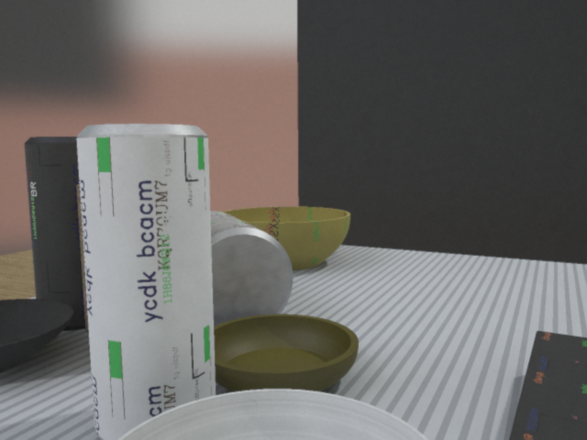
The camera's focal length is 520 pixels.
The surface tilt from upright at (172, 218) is 0°.
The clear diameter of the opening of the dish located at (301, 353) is 0.08 m.
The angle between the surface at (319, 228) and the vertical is 6°.
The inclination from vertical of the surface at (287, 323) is 9°.
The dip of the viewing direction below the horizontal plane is 8°.
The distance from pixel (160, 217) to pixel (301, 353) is 0.15 m.
